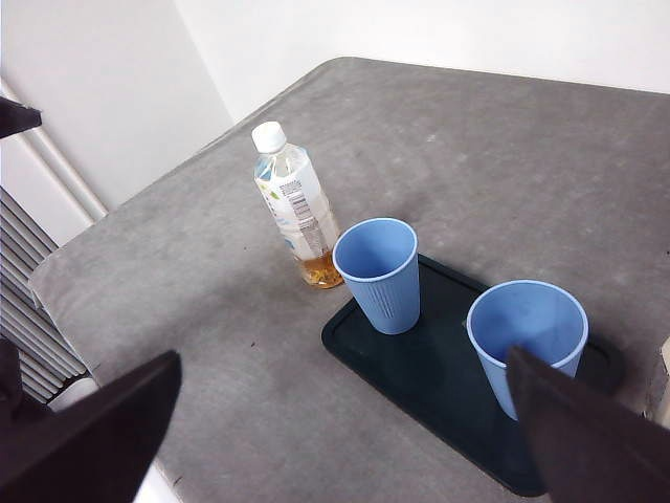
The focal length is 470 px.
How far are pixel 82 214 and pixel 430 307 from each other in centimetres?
124.6

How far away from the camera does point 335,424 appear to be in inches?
17.76

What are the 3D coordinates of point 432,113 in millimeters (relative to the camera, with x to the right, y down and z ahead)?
(148, -226, 783)

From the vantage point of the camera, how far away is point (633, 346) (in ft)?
1.394

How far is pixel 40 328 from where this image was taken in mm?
1446

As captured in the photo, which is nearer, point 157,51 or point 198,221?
point 198,221

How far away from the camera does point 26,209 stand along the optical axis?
129.1cm

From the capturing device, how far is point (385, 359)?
48.1cm

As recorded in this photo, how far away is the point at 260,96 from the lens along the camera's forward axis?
1385 millimetres

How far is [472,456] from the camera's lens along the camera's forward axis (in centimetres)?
39.5

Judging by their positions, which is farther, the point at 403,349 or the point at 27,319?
the point at 27,319

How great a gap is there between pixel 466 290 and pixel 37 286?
666 millimetres

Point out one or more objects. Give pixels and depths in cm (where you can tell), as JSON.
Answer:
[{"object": "pale bottle", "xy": [295, 210], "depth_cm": 48.6}, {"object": "cups", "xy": [382, 272]}]

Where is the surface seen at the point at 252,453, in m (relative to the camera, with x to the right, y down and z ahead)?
(-0.087, 0.195, 0.455)

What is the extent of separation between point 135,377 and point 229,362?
456 mm

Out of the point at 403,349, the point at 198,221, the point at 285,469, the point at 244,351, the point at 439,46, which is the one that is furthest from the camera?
the point at 439,46

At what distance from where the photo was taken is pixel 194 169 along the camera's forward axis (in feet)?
2.878

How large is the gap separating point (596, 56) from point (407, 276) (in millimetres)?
499
